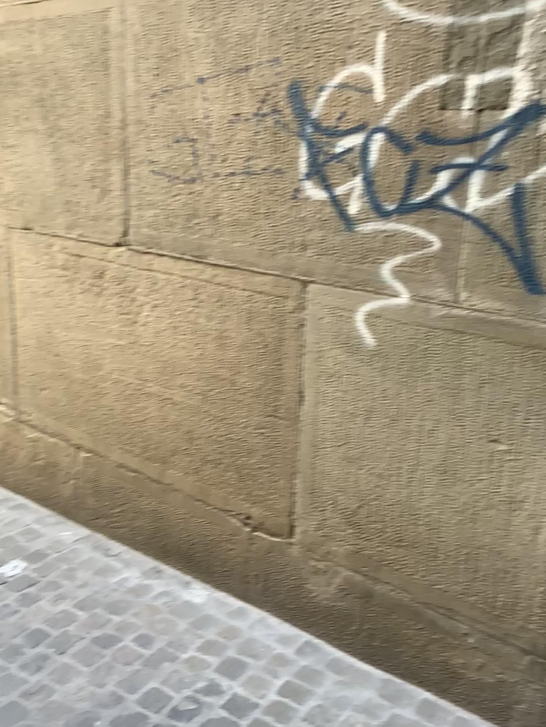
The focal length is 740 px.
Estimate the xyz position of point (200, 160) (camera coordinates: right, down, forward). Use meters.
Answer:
(-0.24, -0.67, 2.43)

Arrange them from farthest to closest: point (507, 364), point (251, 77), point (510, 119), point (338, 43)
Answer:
point (251, 77), point (338, 43), point (507, 364), point (510, 119)

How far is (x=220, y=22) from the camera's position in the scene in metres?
2.26

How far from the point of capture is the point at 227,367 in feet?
8.30

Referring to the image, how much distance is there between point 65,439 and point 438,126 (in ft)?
7.18

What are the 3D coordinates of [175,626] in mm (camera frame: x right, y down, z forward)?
(-334, 904, 2562)

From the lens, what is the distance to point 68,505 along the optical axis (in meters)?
3.36

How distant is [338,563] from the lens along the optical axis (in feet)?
7.77

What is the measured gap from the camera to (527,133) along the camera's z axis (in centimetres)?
171

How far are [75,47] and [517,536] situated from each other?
228 centimetres

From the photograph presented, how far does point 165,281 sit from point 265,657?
1.32 m

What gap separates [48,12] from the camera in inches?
110

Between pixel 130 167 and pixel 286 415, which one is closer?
pixel 286 415

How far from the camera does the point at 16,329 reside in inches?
134

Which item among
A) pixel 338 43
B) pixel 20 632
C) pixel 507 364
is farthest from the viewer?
pixel 20 632

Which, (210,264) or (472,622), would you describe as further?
(210,264)

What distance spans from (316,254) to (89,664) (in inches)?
58.7

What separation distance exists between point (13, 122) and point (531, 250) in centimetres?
229

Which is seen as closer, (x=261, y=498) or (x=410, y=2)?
(x=410, y=2)

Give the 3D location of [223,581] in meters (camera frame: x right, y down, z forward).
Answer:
(-0.18, 0.80, 2.74)

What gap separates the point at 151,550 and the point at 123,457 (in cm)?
39

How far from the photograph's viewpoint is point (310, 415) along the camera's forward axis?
2.32 m

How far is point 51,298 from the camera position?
3160 millimetres
